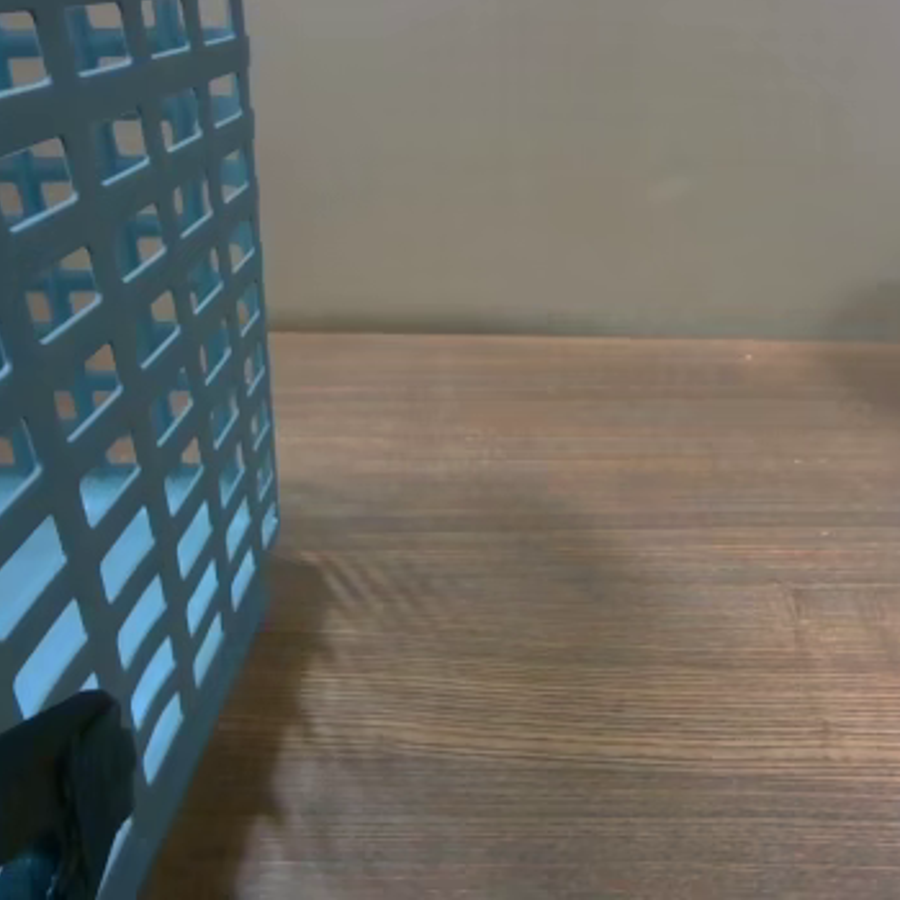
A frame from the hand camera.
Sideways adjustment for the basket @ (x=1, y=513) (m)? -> Left 0.10 metres
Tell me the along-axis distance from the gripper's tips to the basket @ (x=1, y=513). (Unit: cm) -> 6 centimetres
